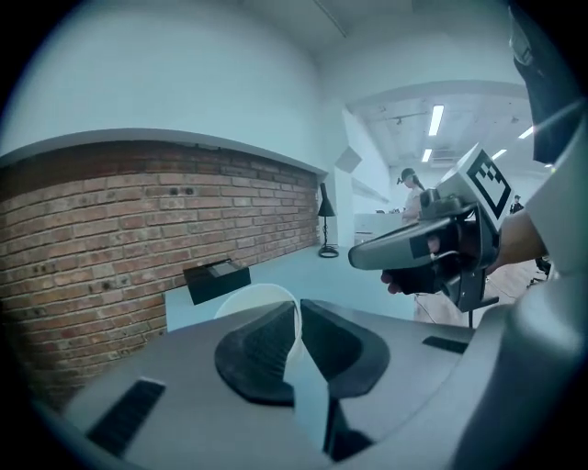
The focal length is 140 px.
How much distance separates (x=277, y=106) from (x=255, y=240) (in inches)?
35.24

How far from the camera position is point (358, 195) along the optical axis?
2.368 metres

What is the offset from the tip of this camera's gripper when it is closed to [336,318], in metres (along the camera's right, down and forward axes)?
(0.018, -0.001, -0.034)

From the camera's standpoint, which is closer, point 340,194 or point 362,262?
point 362,262

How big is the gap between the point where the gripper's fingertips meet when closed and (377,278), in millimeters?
605

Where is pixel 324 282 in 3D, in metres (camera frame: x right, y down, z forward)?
(0.132, 0.215, 0.585)

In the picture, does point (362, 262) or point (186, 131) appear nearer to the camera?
point (362, 262)

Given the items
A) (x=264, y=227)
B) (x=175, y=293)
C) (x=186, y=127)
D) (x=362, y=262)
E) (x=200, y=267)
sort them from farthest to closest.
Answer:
(x=264, y=227), (x=200, y=267), (x=175, y=293), (x=186, y=127), (x=362, y=262)

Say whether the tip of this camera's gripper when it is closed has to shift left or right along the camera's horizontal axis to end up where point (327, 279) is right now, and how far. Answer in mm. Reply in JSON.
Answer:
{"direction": "right", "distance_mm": 142}

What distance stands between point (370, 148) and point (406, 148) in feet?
6.072

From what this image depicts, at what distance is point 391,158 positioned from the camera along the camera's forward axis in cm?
388.7

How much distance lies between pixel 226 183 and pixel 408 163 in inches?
226.64

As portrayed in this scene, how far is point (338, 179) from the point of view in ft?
4.018

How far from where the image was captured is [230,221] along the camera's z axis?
72.2 cm

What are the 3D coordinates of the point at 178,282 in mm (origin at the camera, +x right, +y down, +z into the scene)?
(-548, 232, 528)

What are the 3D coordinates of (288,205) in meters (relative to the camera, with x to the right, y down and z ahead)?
(-0.050, -0.214, 1.038)

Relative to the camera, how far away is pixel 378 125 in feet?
7.638

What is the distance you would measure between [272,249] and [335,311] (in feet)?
2.902

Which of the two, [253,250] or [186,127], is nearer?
[186,127]

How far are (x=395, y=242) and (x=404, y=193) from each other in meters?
5.609

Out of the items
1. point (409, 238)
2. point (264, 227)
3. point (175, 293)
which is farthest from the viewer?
point (264, 227)

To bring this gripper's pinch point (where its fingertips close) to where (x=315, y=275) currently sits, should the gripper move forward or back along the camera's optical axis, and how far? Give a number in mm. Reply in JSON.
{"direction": "forward", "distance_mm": 549}

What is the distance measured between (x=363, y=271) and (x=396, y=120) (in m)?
3.396

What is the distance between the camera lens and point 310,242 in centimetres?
126.8

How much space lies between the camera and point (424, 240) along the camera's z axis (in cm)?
9.3

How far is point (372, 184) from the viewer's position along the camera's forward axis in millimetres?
2387

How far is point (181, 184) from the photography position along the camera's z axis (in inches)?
20.62
